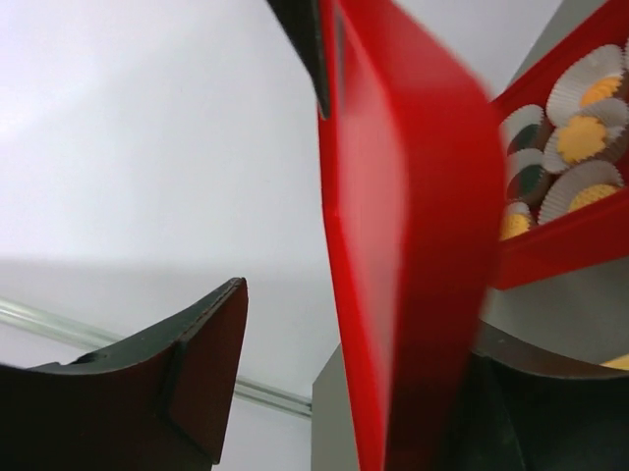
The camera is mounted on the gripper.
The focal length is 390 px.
Suppose the robot is aiming for the tan round patterned cookie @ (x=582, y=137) but is positioned above the red plastic lid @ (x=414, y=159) by mistake. To fix this, should it move right or left?
A. left
B. right
Answer: B
Imagine wiping the image blank with a sideways stroke beginning at the left border. Does the tan round patterned cookie vanish ahead of the centre point?
A. yes
B. no
Answer: B
Suppose the right side of the image were blacked out. Would the red plastic lid be hidden?
A. no
B. yes
Answer: B
